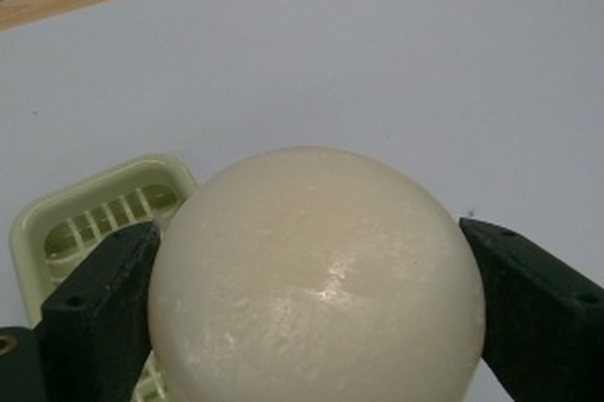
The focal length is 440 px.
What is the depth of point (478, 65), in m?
0.280
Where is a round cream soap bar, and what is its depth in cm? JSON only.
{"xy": [318, 295], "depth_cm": 7.2}
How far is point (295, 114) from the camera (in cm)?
26.3
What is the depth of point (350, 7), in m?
0.312
